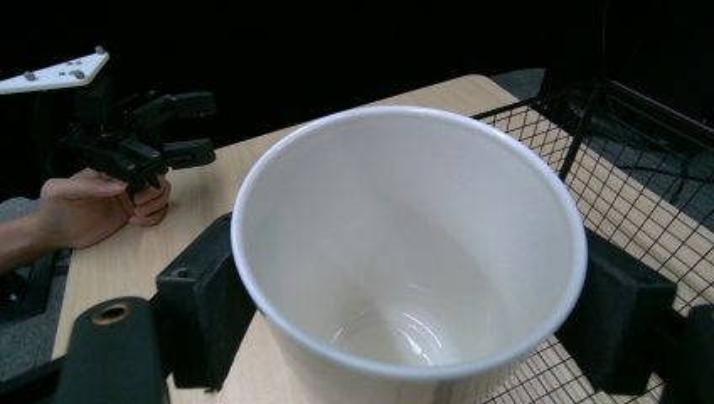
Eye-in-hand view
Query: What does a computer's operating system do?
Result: It manages the computer's hardware and lets other programs run.
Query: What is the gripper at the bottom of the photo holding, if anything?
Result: It is holding a white cup between its black jaws.
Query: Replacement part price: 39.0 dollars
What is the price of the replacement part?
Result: The replacement part costs 39.0 dollars.
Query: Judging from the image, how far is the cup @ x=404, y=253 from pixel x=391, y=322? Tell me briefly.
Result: ~3.0 cm
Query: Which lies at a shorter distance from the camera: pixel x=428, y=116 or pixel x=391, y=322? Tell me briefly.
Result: Pixel x=428, y=116, it seems.
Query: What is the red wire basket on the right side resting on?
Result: The basket is black, on a table.
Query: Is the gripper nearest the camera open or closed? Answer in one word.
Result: Open
